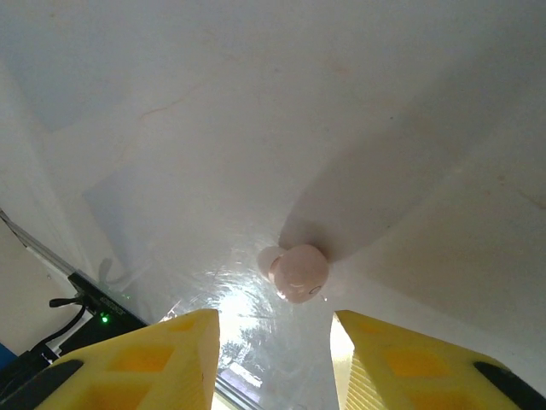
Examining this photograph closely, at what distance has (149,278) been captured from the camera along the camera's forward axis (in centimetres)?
23.6

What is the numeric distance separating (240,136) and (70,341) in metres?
0.380

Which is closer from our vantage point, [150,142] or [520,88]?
[520,88]

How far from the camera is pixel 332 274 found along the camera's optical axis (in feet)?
0.352

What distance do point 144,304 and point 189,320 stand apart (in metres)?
0.242

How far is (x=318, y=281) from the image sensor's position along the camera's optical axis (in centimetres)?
9.9

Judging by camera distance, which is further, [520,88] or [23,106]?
[23,106]

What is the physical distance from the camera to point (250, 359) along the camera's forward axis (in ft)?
0.692

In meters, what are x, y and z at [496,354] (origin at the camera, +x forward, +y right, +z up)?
(0.086, 0.058, -0.038)

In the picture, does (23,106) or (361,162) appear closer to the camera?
(361,162)

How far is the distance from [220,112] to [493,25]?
0.212 feet

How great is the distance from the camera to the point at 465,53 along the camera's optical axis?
5.2cm

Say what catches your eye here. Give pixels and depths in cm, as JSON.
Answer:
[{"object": "white worktop", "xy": [256, 102], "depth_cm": 8.3}]

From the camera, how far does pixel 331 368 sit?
5.87 inches

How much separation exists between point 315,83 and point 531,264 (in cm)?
5.7

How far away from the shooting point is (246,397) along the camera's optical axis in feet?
0.920

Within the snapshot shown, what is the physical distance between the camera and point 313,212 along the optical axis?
0.095 meters

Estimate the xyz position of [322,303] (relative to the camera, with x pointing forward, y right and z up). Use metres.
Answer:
(0.120, 0.019, -0.035)
